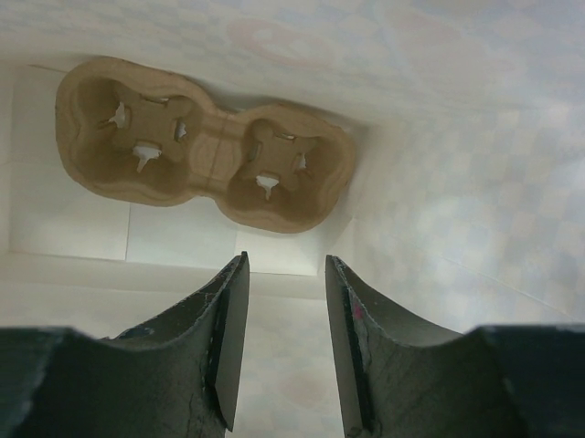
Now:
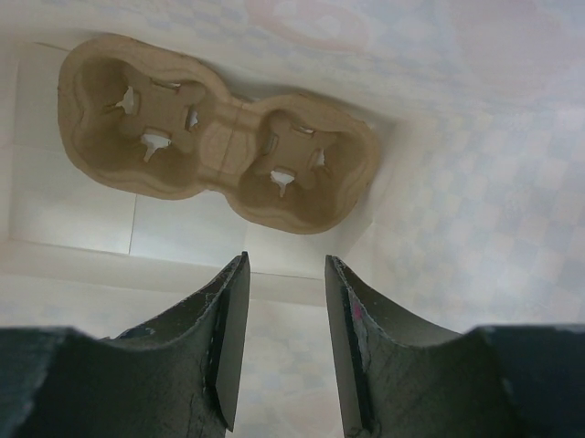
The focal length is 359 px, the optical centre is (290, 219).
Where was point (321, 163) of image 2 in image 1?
[303, 166]
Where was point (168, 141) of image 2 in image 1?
[159, 152]
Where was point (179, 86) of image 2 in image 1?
[167, 100]
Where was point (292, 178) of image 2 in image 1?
[276, 181]
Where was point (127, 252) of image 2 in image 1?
[123, 258]
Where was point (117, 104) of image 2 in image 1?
[110, 119]
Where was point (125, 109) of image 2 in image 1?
[117, 123]
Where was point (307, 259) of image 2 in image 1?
[295, 257]
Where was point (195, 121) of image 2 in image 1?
[183, 133]
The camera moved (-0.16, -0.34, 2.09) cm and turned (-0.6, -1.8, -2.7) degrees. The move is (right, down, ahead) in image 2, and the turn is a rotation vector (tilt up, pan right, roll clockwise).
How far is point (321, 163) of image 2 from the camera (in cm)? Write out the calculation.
Match in image 1: (303, 166)
Lens distortion: small
Without the rotation = (303, 166) rotated by (0.6, 1.8, 2.7) degrees = (317, 163)
Disparity in x = 317 - 321 = -4 px, too small to triangulate
Estimated depth ~ 30.1 cm
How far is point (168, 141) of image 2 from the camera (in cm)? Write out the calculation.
Match in image 1: (159, 152)
Lens distortion: small
Without the rotation = (159, 152) rotated by (0.6, 1.8, 2.7) degrees = (175, 143)
Disparity in x = 175 - 168 = 7 px, too small to triangulate
Estimated depth ~ 28.1 cm
